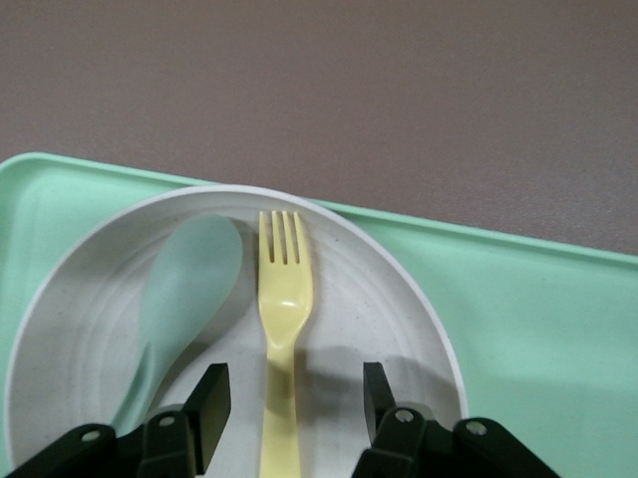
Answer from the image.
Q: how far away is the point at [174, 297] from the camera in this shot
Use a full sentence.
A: In camera coordinates, the point at [174, 297] has a depth of 0.156 m.
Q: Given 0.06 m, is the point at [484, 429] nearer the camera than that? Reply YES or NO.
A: NO
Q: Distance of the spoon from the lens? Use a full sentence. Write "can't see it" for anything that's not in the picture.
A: The range from the camera to the spoon is 0.157 m.
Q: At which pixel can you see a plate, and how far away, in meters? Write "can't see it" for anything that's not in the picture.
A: [399, 299], 0.162 m
